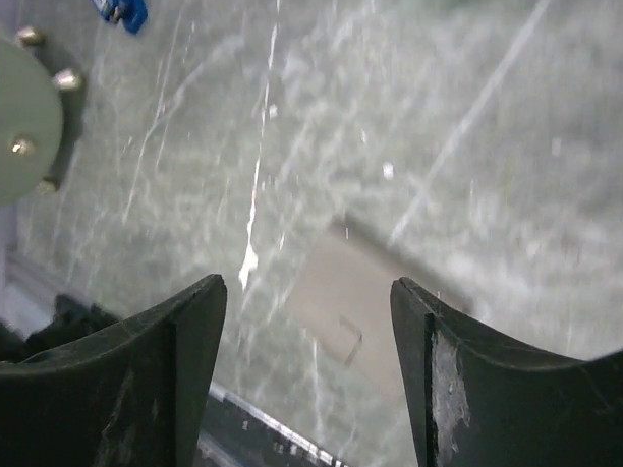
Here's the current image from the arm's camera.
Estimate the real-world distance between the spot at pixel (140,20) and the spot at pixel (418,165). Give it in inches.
Looks like 13.1 in.
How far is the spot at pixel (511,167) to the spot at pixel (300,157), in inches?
roughly 5.9 in
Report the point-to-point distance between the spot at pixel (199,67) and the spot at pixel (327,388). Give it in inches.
11.7 in
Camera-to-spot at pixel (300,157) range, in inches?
Looks like 12.0 in.
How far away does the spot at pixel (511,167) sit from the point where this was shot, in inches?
The depth is 8.6 in.
